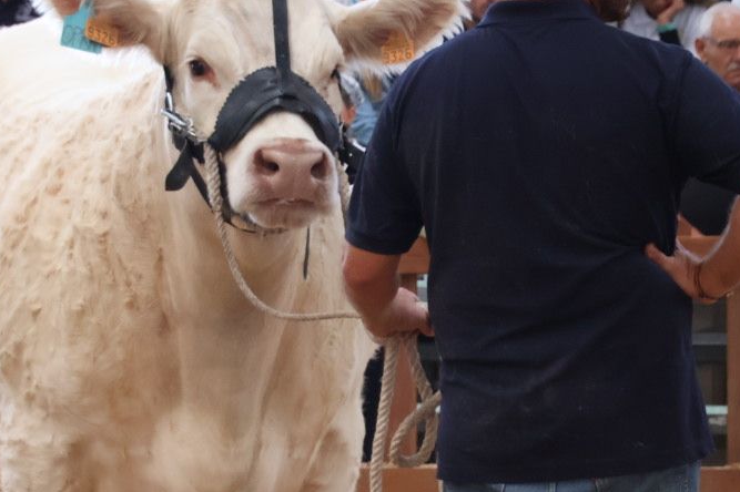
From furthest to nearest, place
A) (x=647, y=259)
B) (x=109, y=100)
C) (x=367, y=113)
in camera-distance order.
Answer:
(x=367, y=113)
(x=109, y=100)
(x=647, y=259)

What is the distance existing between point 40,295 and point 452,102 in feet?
4.93

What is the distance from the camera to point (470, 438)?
301 centimetres

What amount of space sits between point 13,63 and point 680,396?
2.98 meters

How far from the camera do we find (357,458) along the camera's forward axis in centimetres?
430

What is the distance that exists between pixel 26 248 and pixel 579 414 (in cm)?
177

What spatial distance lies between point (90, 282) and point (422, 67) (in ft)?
4.23

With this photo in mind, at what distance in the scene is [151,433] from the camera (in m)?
4.03

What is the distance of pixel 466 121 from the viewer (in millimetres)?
2992

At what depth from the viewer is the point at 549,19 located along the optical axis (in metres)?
3.00

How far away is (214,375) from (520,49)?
4.29ft

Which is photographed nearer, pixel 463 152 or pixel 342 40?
pixel 463 152

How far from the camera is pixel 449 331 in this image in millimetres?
3088

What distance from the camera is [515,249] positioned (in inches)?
117

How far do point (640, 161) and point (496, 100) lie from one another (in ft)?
0.87

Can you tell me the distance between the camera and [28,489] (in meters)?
4.09

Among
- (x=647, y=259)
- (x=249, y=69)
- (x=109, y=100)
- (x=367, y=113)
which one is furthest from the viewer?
(x=367, y=113)

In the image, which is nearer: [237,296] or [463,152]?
[463,152]

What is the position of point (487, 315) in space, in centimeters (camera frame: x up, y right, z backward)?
(-12, 20, -302)

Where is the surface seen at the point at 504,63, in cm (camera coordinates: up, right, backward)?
(31, 23, -298)

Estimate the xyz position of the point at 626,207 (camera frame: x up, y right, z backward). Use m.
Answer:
(0.06, 0.44, -2.95)

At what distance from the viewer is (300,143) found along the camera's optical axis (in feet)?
11.4

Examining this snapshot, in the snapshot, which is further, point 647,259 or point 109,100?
point 109,100
